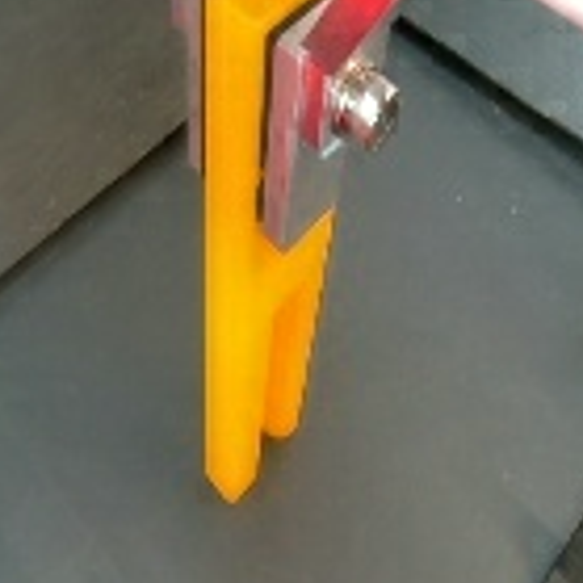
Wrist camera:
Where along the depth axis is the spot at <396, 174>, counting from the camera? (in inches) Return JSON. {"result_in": 12.4}
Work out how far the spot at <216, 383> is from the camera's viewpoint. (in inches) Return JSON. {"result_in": 7.7}
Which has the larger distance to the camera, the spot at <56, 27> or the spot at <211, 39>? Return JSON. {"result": "spot at <56, 27>"}
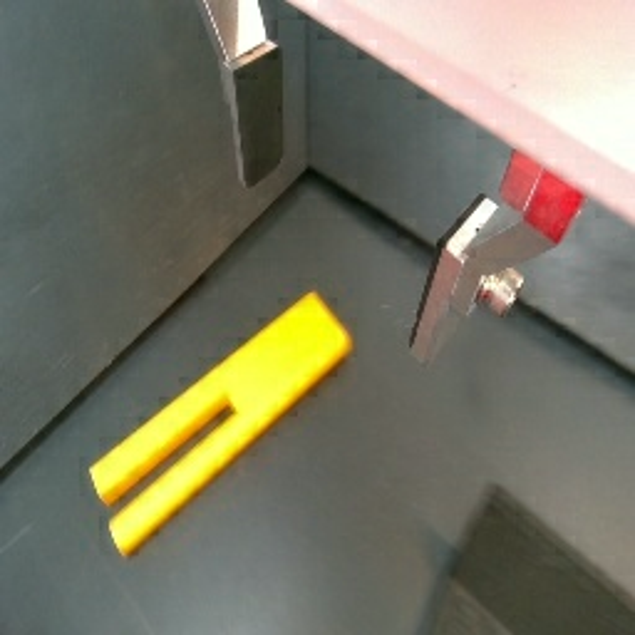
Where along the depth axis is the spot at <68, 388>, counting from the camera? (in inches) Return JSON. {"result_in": 8.9}
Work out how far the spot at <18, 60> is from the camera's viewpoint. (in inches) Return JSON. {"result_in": 8.5}
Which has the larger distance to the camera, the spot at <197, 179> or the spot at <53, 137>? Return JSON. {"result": "spot at <197, 179>"}
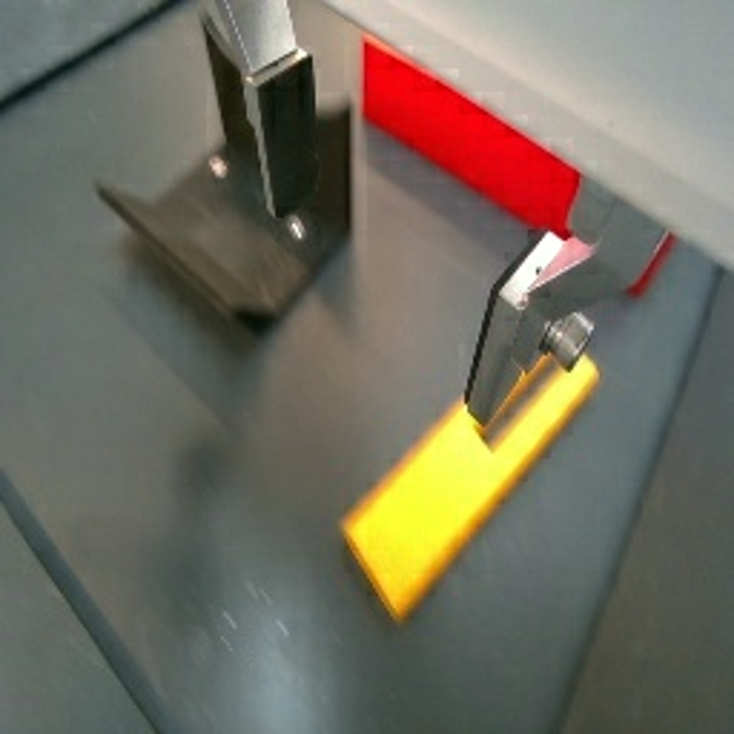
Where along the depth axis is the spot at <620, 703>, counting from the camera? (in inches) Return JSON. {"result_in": 6.8}
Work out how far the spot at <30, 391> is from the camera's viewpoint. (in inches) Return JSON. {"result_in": 10.0}
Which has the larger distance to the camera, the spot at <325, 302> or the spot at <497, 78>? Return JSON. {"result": "spot at <325, 302>"}
